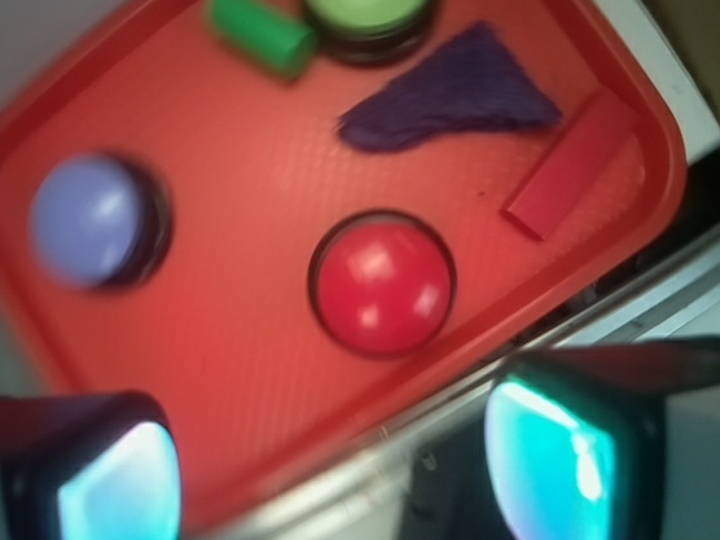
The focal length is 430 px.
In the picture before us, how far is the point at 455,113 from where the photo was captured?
0.800 ft

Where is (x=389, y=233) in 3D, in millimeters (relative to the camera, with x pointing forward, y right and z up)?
(234, 16, 20)

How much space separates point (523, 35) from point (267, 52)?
0.156 m

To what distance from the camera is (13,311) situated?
26.1 centimetres

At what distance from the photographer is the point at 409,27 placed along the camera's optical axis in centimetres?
24.1

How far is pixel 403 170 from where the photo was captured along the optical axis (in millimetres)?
261

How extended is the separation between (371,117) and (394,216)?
6.1cm

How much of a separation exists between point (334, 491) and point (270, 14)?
0.286 meters

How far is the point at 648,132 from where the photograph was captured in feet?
0.828

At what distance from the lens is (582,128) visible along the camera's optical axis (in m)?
0.245

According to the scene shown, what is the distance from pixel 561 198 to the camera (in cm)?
24.6

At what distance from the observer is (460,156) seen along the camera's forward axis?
0.852ft

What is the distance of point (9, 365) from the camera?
0.276 meters

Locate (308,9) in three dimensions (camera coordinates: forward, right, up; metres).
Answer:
(0.243, -0.029, 0.153)

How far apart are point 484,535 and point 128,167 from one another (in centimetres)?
29.0

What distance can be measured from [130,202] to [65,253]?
1.95 inches

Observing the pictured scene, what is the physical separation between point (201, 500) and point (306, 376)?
0.109 m

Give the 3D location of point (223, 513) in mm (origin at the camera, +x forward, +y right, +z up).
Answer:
(260, -86, -155)
